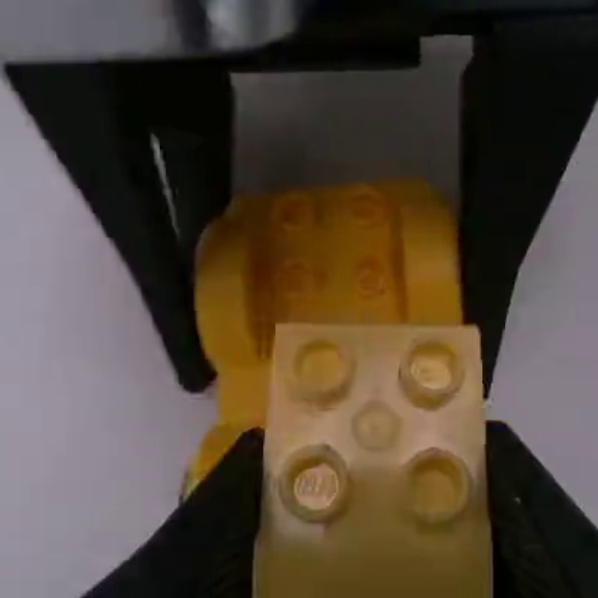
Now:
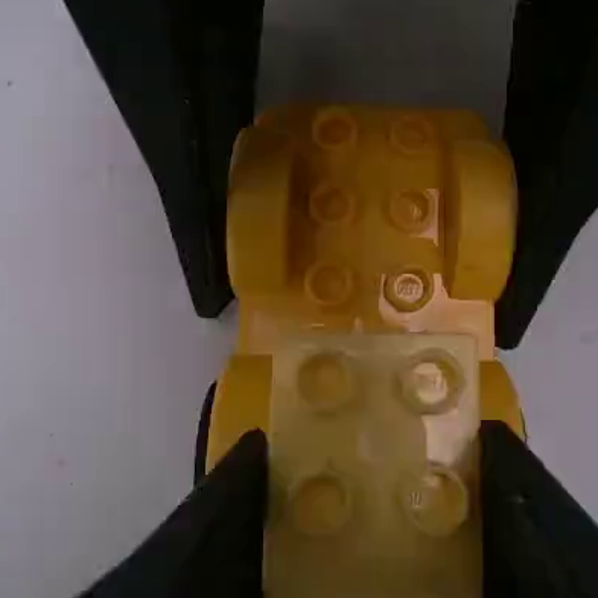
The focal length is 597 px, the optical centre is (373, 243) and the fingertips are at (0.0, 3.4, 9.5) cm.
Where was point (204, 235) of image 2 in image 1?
[181, 319]
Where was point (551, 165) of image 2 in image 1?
[474, 214]
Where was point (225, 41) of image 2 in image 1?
[196, 146]
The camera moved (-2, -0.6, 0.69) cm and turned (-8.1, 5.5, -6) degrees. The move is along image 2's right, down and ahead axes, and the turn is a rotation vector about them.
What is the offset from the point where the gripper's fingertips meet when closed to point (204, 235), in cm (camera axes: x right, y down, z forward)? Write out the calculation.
In image 1: (181, 319)
Lens distortion: small
Corrected for the turn = (181, 319) rotated by (8.1, -5.5, 6) degrees = (114, 211)
Parallax in x = 114 - 204 = -90 px
Pixels from centre = 114 - 373 = -259 px
Depth = (focal length * move right - pixels from centre * move ahead) / parallax = (597 * (-2) - (-259) * 0.69) / (-90) = (-1194 - (-178.71)) / (-90) = -1015.29 / (-90) = 11.3 cm
Right of the camera = (x - centre x) * depth / focal length = (204 - 373) * 11.3 / 597 = -3.2 cm
Down from the camera = (y - centre y) * depth / focal length = (235 - 243) * 11.3 / 597 = -0.2 cm
Offset = (right, down, depth) - fingertips = (-3.2, -0.2, 11.3) - (0.0, 3.4, 9.5) = (-3.2, -3.6, 1.8) cm
Between the fingers? no
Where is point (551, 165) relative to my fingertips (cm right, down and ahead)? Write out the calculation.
In image 1: (474, 214)
Lens distortion: small
Corrected for the turn = (474, 214) rotated by (8.1, -5.5, 6) degrees = (424, 137)
Parallax in x = 424 - 551 = -127 px
Pixels from centre = 424 - 373 = 51 px
Depth = (focal length * move right - pixels from centre * move ahead) / parallax = (597 * (-2) - 51 * 0.69) / (-127) = (-1194 - 35.19) / (-127) = -1229.19 / (-127) = 9.7 cm
Right of the camera = (x - centre x) * depth / focal length = (551 - 373) * 9.7 / 597 = 2.9 cm
Down from the camera = (y - centre y) * depth / focal length = (165 - 243) * 9.7 / 597 = -1.3 cm
Offset = (right, down, depth) - fingertips = (2.9, -1.3, 9.7) - (0.0, 3.4, 9.5) = (2.9, -4.7, 0.2) cm
Between the fingers? no
